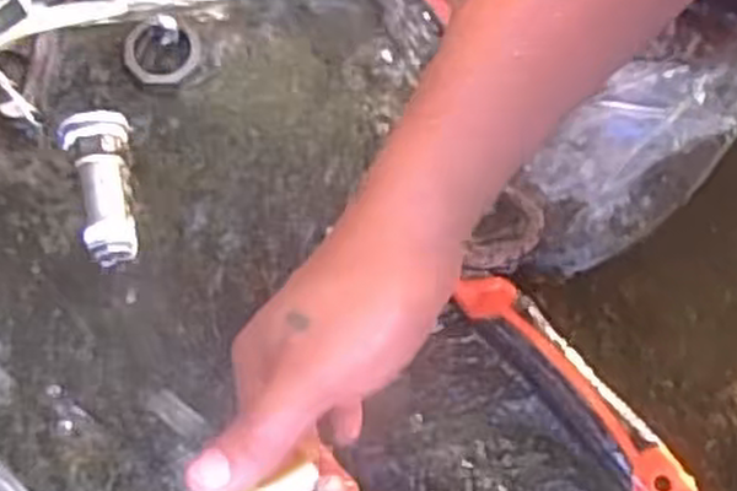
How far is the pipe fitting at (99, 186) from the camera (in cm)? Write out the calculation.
Endpoints: (87, 111), (127, 264)
True span ~ 9.2 cm
Span in pixels = sqrt((127 - 87)**2 + (264 - 111)**2) = 158 px
Focal length ~ 960 px
Depth = focal length * true span / span in pixels = 960 * 9.2 / 158 = 55.9 cm
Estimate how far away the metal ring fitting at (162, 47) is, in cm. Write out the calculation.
Endpoints: (122, 51), (201, 51)
True span ~ 4.9 cm
Span in pixels = 201 - 122 = 79 px
Depth = focal length * true span / span in pixels = 960 * 4.9 / 79 = 59.5 cm
